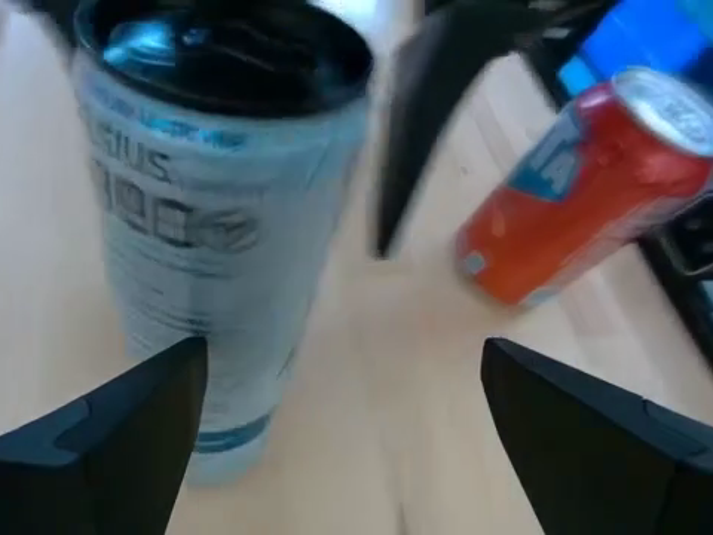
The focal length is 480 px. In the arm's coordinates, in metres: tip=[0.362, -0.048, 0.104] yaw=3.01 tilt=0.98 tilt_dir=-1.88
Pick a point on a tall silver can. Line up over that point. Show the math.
Tall silver can: at (222, 223)
Where the gripper would land: (258, 465)
Error right in the picture ≈ -0.031 m
Error up in the picture ≈ 0.014 m
Picture right, in the arm's axes = (cos(yaw), sin(yaw)) = (cos(3.01), sin(3.01)) = (-0.991, 0.131)
Picture up, in the arm's axes = (-sin(yaw), cos(yaw)) = (-0.131, -0.991)
Move = error right · picture right + error up · picture up = -0.031 · (-0.991, 0.131) + 0.014 · (-0.131, -0.991) = (0.029, -0.018) m
New position = tip + move = (0.362, -0.048) + (0.029, -0.018) = (0.391, -0.066) m
Length of the move = √(0.029² + (-0.018)²) = 0.034 m
Lined up already (within 0.02 m)? 0.034 ≥ 0.02, so no
